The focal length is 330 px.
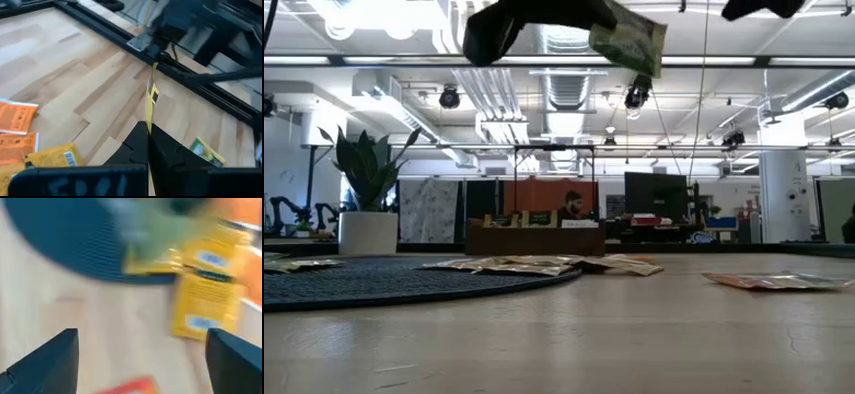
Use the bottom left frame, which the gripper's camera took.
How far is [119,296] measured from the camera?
35.4 cm

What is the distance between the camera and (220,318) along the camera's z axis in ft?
1.10

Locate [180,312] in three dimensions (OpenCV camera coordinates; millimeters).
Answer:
(50, 17, 337)

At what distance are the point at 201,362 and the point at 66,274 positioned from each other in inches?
6.73

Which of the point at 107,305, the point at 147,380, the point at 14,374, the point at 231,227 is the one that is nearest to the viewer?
the point at 14,374

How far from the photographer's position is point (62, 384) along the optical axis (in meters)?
0.08

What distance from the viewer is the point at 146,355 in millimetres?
328

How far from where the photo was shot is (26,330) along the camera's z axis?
1.110 ft

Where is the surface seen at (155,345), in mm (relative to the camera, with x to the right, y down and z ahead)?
(24, 50, 332)

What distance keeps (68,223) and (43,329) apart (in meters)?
0.13

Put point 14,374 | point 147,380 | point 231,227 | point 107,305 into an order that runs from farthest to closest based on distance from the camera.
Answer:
point 231,227 > point 107,305 > point 147,380 > point 14,374

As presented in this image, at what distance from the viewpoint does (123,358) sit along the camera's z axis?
0.33m

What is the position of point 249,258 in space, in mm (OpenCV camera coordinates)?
(130, -42, 367)

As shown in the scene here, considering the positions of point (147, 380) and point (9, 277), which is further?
point (9, 277)

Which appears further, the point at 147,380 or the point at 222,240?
the point at 222,240

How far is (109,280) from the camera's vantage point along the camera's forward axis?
1.177ft

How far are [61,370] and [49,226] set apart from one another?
332 mm

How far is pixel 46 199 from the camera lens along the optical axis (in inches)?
15.85

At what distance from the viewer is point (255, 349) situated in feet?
0.30

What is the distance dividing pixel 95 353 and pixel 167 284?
0.351 ft

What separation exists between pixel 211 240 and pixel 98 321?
6.06 inches

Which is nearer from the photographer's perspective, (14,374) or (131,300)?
(14,374)
